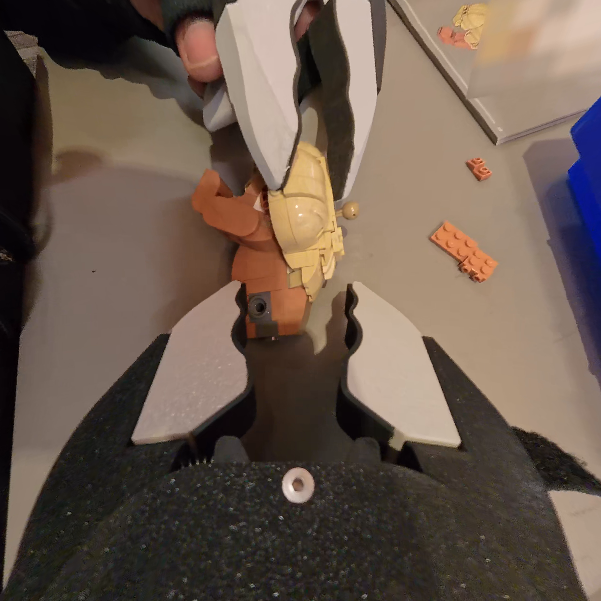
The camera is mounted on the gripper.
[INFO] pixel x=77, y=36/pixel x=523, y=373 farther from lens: pixel x=77, y=36
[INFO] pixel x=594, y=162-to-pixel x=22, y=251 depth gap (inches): 1.0
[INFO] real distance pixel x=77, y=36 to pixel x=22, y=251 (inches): 6.8
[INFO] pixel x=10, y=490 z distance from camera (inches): 5.4
